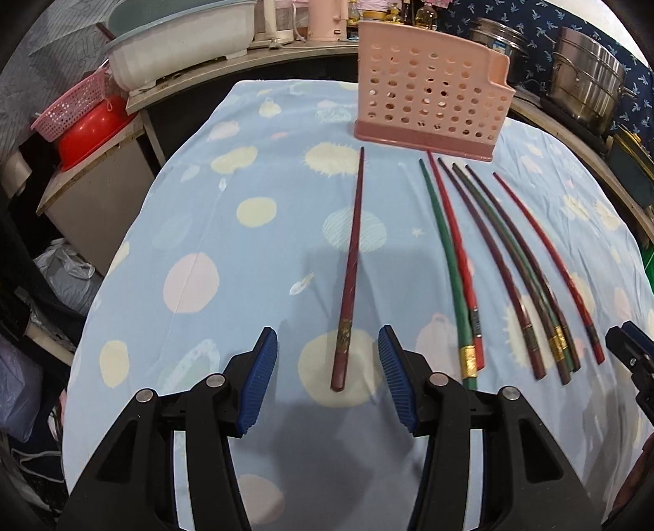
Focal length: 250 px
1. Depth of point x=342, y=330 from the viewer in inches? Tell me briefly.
By my estimate, point x=342, y=330 is 5.6in from the camera.
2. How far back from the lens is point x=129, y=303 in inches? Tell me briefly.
Point x=129, y=303 lies at roughly 5.8in from the camera.
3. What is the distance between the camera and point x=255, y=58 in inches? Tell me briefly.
The camera is separated from point x=255, y=58 by 16.9in.
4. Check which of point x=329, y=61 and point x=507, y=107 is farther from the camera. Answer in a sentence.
Comparing point x=507, y=107 and point x=329, y=61, the more distant object is point x=329, y=61.
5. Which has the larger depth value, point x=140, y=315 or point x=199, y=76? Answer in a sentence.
Of point x=140, y=315 and point x=199, y=76, the one with the larger depth is point x=199, y=76.
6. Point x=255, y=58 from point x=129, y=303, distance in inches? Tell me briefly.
The distance of point x=255, y=58 from point x=129, y=303 is about 22.9in.
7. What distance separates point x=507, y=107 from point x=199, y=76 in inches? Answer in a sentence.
In the real scene, point x=507, y=107 and point x=199, y=76 are separated by 21.9in, point to point.
